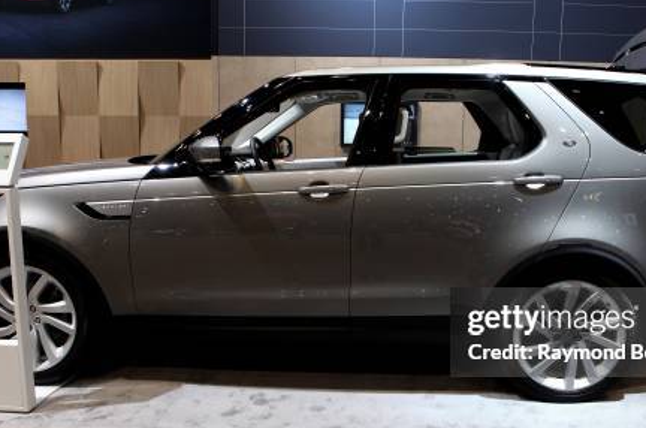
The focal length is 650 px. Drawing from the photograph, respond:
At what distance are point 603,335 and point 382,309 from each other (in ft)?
3.48

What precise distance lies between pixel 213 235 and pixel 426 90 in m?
1.26

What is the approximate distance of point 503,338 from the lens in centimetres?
305

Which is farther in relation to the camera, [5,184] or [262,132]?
[262,132]

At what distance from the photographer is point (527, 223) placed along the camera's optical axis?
9.68ft

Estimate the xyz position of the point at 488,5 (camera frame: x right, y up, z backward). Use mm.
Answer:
(1897, 2391, -7421)

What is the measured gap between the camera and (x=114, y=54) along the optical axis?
823 centimetres

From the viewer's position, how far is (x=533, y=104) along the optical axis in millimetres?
3037

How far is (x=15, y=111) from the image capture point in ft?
27.4

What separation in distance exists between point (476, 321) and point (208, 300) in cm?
129

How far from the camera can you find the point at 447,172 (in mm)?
3008

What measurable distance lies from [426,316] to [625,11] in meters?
5.92

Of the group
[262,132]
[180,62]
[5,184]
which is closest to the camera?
[5,184]

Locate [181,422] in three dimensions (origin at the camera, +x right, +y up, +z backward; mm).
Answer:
(-627, -931, -2931)

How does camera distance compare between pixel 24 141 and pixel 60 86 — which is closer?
pixel 24 141

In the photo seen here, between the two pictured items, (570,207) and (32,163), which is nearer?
(570,207)

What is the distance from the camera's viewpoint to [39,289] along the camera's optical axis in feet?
10.7

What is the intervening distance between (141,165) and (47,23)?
5965 millimetres

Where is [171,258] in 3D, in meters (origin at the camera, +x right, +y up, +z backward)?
(-0.72, -0.21, -3.15)

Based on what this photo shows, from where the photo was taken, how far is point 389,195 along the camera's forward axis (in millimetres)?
3016

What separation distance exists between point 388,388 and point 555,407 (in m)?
0.83

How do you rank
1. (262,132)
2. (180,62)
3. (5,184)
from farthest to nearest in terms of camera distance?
(180,62) > (262,132) > (5,184)

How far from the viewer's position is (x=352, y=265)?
3.05m
